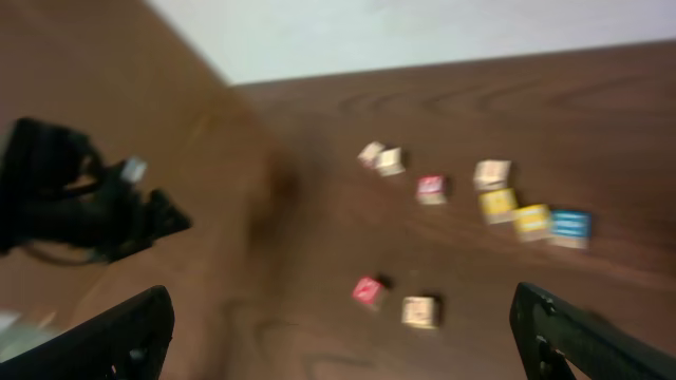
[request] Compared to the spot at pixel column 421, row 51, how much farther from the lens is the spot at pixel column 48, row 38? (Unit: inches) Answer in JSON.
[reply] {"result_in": 4.3}
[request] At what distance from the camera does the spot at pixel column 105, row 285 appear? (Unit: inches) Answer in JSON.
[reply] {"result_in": 34.1}
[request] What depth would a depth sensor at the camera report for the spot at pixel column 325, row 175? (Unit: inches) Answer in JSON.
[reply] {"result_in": 25.6}
